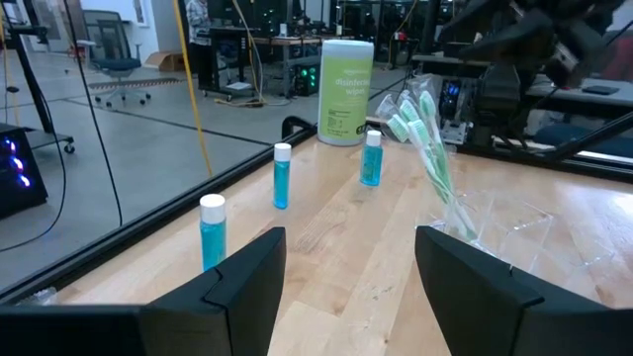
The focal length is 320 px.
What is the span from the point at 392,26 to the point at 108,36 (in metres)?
3.820

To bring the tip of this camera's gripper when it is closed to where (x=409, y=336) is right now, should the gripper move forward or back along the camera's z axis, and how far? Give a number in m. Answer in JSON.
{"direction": "forward", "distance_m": 0.180}

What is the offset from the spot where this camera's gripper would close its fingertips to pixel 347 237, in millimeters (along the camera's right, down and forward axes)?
(27, 55, 309)

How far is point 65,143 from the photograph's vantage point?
285.9cm

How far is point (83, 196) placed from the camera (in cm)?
210.2

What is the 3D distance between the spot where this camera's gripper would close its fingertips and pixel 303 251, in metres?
0.290

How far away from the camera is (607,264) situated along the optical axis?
38.7cm

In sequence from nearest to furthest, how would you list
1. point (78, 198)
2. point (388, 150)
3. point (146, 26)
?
point (388, 150) → point (78, 198) → point (146, 26)

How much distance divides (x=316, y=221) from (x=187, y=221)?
0.176 m

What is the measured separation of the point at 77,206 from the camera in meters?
2.002

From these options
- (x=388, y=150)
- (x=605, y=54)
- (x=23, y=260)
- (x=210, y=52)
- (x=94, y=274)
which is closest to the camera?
(x=605, y=54)

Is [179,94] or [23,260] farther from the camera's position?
[179,94]

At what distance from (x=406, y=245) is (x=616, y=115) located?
108.9cm

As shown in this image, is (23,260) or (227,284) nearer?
(227,284)

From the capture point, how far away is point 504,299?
6.2cm

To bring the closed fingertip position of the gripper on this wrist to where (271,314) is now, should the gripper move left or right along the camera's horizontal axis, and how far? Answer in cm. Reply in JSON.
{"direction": "left", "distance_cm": 2.3}

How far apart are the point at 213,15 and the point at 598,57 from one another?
469.1 centimetres

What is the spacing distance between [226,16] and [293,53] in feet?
3.751

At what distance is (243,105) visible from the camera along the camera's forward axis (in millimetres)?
4383

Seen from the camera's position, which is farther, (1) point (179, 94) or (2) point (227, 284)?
(1) point (179, 94)

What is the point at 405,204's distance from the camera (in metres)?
0.504

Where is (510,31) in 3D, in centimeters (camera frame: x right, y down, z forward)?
(19.5, -15.3, 32.2)

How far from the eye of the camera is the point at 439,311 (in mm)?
89

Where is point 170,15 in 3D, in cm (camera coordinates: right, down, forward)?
(-246.7, -275.3, 525.6)

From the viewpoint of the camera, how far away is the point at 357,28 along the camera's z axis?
4.613 m

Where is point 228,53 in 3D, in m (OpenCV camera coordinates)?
(-1.351, -1.903, 4.760)

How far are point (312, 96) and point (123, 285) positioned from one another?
494.3 centimetres
